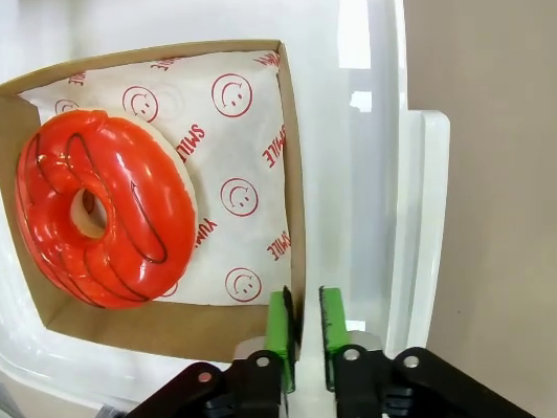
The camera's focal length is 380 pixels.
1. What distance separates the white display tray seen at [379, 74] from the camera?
The depth of the white display tray seen at [379, 74] is 13.9 cm.
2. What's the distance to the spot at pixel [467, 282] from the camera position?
The camera depth at the spot at pixel [467, 282] is 17.2 cm.
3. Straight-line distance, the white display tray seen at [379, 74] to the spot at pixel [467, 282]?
The spot at pixel [467, 282] lies at a distance from the white display tray seen at [379, 74] of about 11.0 cm.
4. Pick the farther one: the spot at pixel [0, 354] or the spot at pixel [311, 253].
Of the two, the spot at pixel [0, 354] and the spot at pixel [311, 253], the farther is the spot at pixel [0, 354].
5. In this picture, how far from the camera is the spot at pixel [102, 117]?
From the lens, the spot at pixel [102, 117] is about 13.6 cm away.
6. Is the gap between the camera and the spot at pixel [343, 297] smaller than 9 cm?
no
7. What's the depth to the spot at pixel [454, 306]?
Measured from the camera, the spot at pixel [454, 306] is 17.7 cm away.
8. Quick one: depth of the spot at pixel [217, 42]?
The spot at pixel [217, 42] lies at roughly 13.7 cm from the camera.
